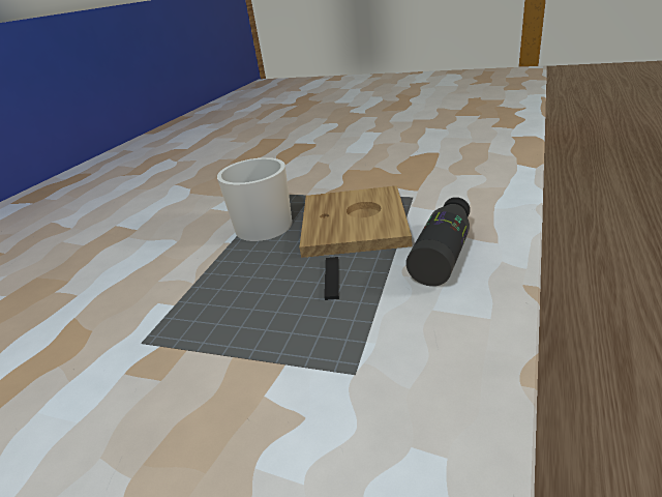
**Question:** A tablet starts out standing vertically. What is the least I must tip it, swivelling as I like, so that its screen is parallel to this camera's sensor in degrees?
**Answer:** about 31 degrees

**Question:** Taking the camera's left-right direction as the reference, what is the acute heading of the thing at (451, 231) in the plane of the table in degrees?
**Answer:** about 64 degrees

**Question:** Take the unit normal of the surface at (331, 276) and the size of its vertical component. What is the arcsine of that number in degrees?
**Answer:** about 90 degrees

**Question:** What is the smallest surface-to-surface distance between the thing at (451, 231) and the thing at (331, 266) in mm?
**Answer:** about 68 millimetres

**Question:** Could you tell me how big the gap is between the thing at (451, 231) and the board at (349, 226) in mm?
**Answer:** about 14 millimetres

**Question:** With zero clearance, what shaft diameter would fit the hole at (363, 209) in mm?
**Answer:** about 43 millimetres

